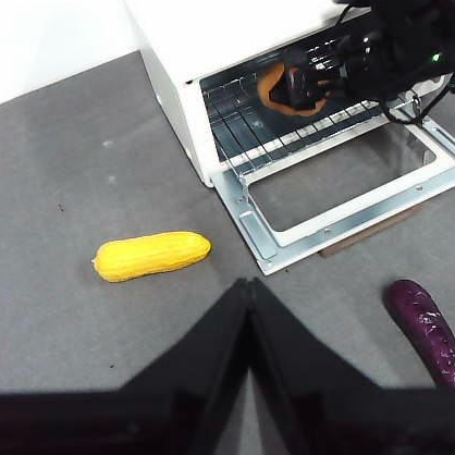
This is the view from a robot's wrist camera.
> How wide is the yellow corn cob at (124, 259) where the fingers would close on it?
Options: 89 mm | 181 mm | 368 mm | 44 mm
44 mm
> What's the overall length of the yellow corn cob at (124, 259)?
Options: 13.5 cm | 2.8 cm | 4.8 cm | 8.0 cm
13.5 cm
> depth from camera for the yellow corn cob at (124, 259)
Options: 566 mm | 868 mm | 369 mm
566 mm
